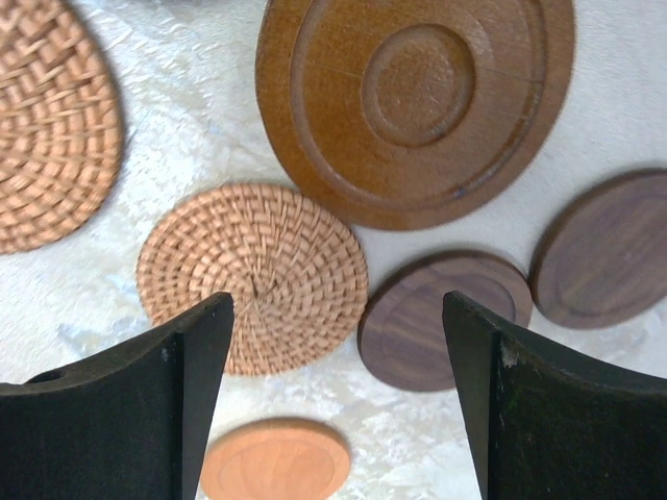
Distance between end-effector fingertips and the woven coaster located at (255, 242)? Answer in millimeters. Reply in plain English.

From the fingertips, the distance to the woven coaster located at (255, 242) comes to 42 millimeters.

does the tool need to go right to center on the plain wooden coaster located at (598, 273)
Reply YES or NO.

YES

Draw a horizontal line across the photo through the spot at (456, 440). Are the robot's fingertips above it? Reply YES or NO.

YES.

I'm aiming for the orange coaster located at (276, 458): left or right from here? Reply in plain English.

In the photo, the orange coaster located at (276, 458) is found to the left of the gripper.

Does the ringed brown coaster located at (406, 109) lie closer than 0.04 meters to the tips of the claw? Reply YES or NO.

NO

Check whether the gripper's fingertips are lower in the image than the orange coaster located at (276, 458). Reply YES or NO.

NO.

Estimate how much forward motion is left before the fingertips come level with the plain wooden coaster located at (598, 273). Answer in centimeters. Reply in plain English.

Only counting the approach direction, the plain wooden coaster located at (598, 273) is forward of the fingertip plane by 3.7 centimeters.

